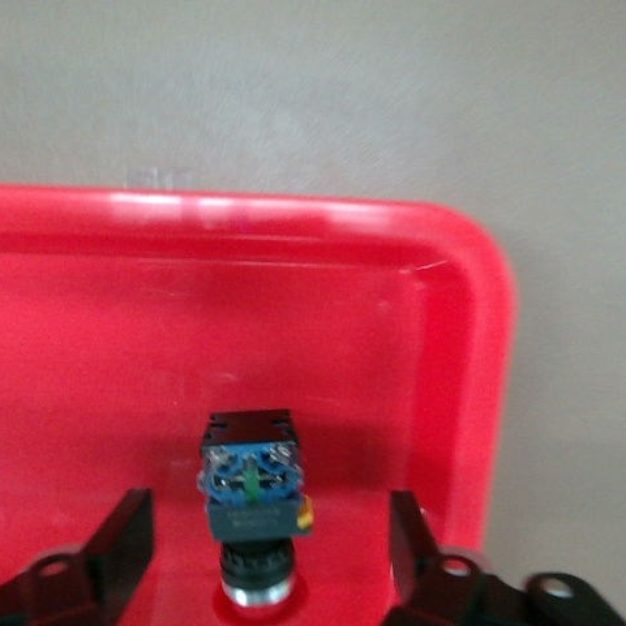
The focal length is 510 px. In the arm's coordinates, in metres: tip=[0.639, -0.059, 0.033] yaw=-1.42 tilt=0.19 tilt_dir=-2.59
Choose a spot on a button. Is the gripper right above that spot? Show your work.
Button: pixel (253, 487)
Spot straight below the gripper: (270, 490)
Error right in the picture ≈ -0.006 m
Error up in the picture ≈ 0.002 m
Picture right, in the arm's axes = (cos(yaw), sin(yaw)) = (cos(-1.42), sin(-1.42)) = (0.150, -0.989)
Picture up, in the arm's axes = (-sin(yaw), cos(yaw)) = (0.989, 0.150)
Move = error right × picture right + error up × picture up = -0.006 × (0.150, -0.989) + 0.002 × (0.989, 0.150) = (0.001, 0.006) m
New position = tip + move = (0.639, -0.059) + (0.001, 0.006) = (0.640, -0.053) m
Distance to move = √(0.001² + 0.006²) = 0.006 m
Lined up (within 0.02 m)? 0.006 < 0.02, so yes
